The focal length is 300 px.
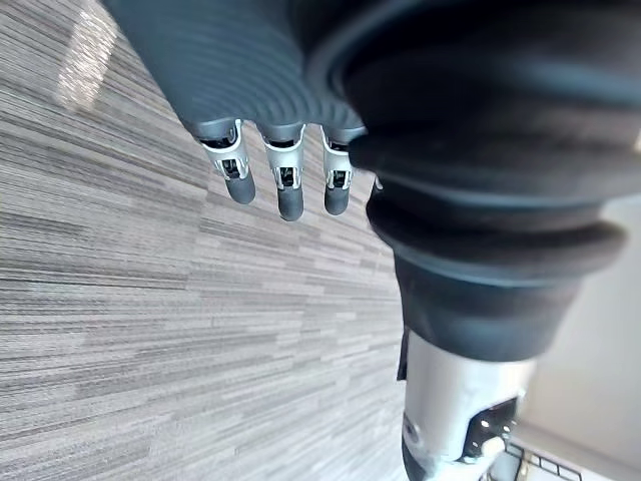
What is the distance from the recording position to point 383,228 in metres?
0.075

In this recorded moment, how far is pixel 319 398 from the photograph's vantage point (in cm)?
122.8

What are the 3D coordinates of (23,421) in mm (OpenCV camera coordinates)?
(-518, 286, 501)

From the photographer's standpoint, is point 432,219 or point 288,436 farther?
point 288,436

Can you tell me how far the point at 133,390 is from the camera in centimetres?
64.3

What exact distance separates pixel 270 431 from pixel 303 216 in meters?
0.737

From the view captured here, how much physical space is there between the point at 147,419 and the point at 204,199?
51.3cm

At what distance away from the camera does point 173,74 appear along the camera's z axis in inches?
2.74

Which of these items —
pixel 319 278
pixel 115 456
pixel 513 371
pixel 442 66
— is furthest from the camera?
pixel 319 278

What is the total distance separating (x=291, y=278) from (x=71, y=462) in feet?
2.033

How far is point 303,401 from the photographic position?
114.2 cm

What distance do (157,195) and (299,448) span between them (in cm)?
109.8

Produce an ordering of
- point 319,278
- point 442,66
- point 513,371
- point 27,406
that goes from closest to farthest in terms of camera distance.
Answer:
1. point 442,66
2. point 513,371
3. point 27,406
4. point 319,278

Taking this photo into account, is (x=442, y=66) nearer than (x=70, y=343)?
Yes

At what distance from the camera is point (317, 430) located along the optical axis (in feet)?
4.171

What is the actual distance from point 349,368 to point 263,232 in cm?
83.5

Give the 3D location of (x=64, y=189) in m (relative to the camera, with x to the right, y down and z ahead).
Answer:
(-0.420, -0.101, 0.477)

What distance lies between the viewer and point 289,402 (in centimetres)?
107.3

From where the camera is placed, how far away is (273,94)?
76 mm

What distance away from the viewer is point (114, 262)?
558 millimetres

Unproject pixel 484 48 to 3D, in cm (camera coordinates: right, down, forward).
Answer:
(2.4, -3.1, 4.5)

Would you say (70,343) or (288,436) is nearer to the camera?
(70,343)

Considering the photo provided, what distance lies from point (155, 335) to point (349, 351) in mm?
852
